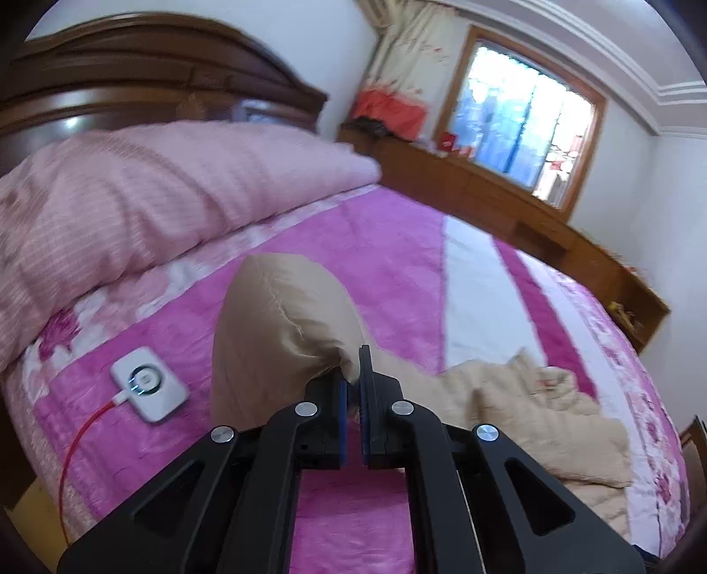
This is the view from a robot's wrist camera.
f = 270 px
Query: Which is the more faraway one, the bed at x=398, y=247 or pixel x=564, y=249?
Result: pixel x=564, y=249
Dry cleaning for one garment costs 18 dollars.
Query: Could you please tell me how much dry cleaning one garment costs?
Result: 18 dollars
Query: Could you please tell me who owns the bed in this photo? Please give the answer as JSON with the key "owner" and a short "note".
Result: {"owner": null, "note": "I'm sorry, but the photo can't show who owns the bed."}
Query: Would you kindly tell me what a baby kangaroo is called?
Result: A baby kangaroo is called a joey.
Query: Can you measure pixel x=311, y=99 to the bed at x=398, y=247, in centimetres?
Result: around 130.3 centimetres
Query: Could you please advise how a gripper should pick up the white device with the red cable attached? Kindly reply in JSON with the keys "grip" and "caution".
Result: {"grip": "hold it gently by its opposite side edges", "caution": "avoid pulling or snagging the attached cable"}
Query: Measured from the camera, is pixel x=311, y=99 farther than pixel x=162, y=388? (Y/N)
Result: Y
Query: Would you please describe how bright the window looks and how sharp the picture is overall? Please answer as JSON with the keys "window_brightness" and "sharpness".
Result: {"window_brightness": "very bright, partly washed out", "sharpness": "somewhat soft, with fine detail smoothed away"}
